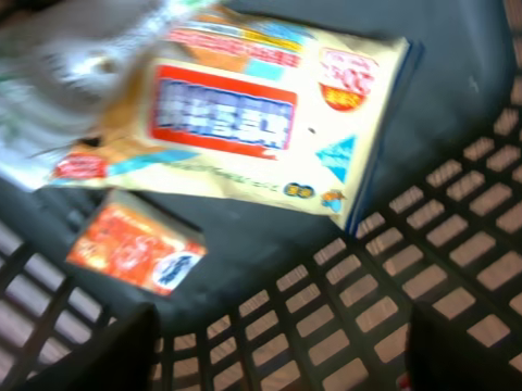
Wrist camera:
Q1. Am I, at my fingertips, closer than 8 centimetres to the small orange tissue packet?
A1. nope

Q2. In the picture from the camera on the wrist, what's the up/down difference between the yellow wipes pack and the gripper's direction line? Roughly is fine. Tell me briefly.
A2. 2 centimetres up in the wrist view.

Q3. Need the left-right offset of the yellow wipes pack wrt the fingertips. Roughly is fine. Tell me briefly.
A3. Close to 2 centimetres left.

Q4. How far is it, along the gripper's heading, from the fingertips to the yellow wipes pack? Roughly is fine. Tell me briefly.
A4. The yellow wipes pack: 13 centimetres.

